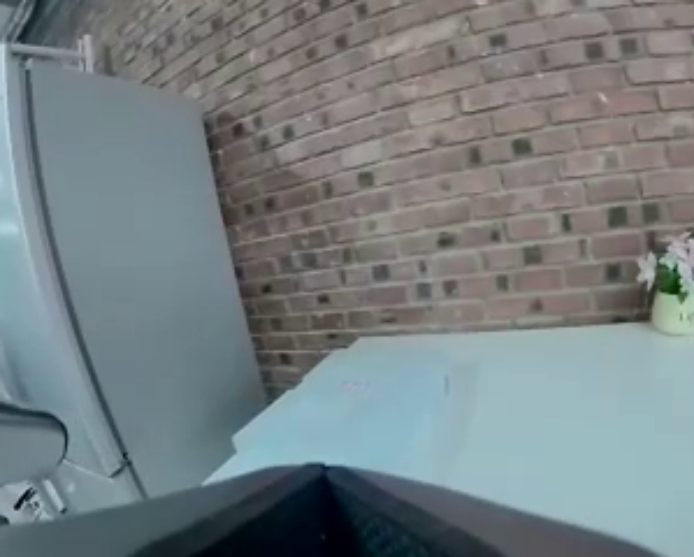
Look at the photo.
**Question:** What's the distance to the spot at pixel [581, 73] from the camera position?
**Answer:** Estimated at 59.6 centimetres.

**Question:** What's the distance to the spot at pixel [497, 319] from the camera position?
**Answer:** Estimated at 77.9 centimetres.

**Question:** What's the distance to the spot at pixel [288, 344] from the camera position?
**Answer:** Estimated at 103.3 centimetres.

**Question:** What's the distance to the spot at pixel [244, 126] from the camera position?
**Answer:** Estimated at 92.5 centimetres.

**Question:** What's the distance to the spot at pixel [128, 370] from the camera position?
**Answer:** Estimated at 61.8 centimetres.

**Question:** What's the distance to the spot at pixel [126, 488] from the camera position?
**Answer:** Estimated at 55.0 centimetres.

